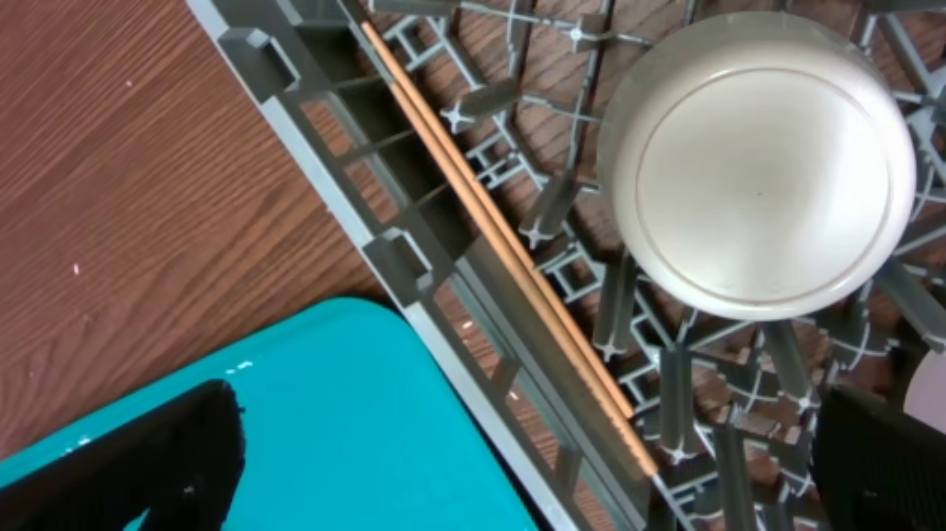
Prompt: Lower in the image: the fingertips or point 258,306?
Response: the fingertips

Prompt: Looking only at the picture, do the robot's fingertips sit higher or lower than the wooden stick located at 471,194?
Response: lower

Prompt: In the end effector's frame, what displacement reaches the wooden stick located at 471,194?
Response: 29 mm left, 54 mm down, 204 mm forward

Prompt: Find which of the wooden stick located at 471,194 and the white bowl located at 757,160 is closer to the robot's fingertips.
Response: the white bowl

